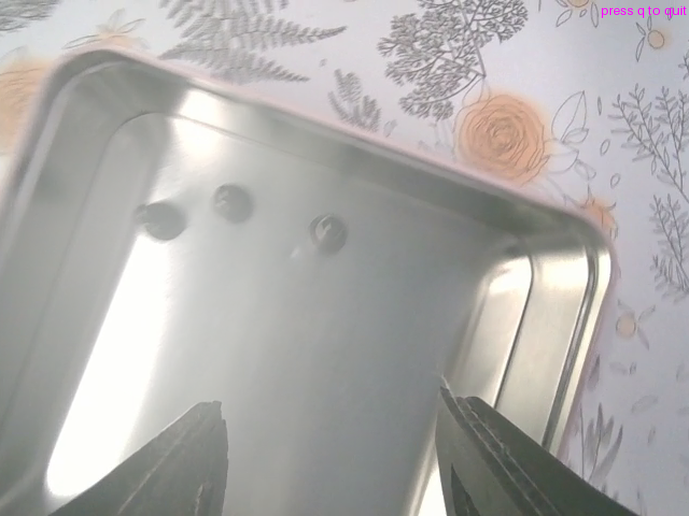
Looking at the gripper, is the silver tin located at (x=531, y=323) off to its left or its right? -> Right
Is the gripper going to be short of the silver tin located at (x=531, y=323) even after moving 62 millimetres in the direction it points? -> Yep
